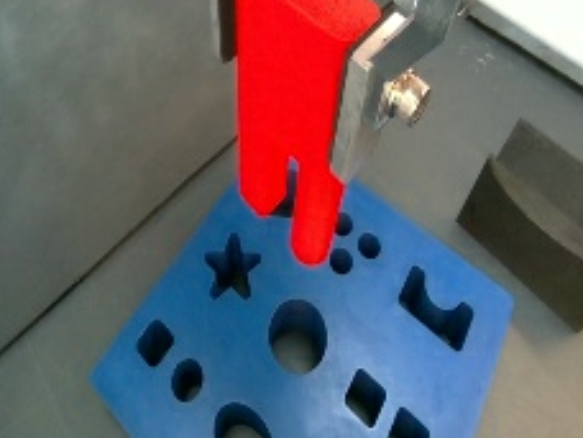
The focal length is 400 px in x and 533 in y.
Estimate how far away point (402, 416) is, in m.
0.278
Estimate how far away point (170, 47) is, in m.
0.402
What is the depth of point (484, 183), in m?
0.351
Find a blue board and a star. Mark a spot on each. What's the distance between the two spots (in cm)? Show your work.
Blue board: pixel (405, 336), depth ~ 29.4 cm
Star: pixel (231, 265), depth ~ 35.6 cm
Offset across the image ~ 13.6 cm
Depth offset = 35.6 - 29.4 = 6.2 cm
Straight-line distance = sqrt(offset across the image**2 + depth offset**2) = sqrt(13.6**2 + 6.2**2) = 14.9 cm
